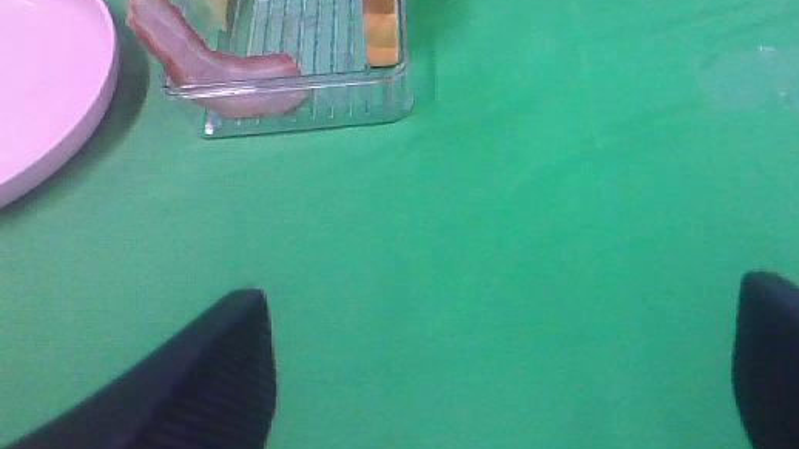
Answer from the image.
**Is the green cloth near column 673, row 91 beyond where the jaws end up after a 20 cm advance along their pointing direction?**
yes

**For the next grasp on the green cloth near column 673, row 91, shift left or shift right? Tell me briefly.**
To center on the green cloth near column 673, row 91, the arm must translate right.

